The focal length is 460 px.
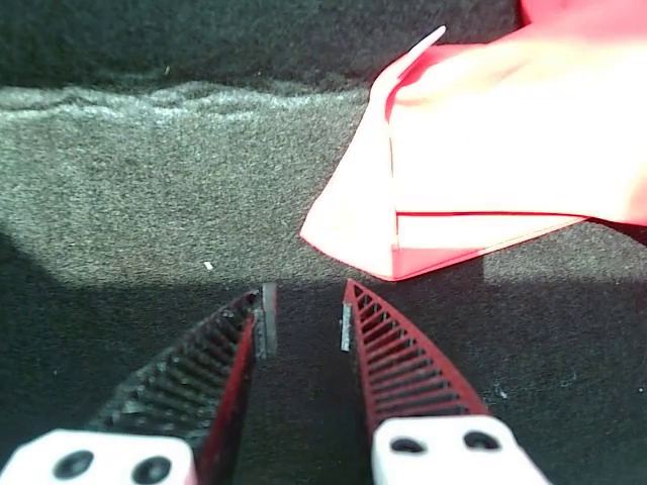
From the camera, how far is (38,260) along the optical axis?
0.590 feet

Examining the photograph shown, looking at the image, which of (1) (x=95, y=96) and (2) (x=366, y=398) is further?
(1) (x=95, y=96)

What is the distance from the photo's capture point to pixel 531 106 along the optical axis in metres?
0.162

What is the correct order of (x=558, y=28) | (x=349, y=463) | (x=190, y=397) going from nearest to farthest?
(x=190, y=397)
(x=558, y=28)
(x=349, y=463)

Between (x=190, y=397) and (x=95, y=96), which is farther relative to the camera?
(x=95, y=96)

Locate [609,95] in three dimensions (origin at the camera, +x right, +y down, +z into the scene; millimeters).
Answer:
(104, -49, 161)

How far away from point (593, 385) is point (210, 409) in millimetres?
192

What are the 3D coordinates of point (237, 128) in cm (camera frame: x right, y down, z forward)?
(-2.7, -3.8, 16.4)

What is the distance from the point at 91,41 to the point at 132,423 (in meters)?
0.129

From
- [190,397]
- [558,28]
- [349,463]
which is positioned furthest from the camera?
[349,463]

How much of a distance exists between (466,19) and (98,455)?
15.9cm

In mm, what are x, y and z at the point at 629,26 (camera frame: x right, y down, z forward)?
(107, -71, 154)

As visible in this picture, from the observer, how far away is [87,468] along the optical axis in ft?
0.234

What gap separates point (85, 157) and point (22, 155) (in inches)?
0.88

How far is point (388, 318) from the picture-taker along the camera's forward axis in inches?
4.57

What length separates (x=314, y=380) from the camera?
20.2cm

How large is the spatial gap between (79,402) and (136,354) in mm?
38

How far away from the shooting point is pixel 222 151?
0.546 ft

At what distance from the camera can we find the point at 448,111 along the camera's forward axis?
0.163 meters

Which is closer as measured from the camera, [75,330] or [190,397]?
[190,397]

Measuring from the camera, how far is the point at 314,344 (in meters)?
0.196

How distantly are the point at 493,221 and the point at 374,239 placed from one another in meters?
0.047

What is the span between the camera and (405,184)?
6.72 inches
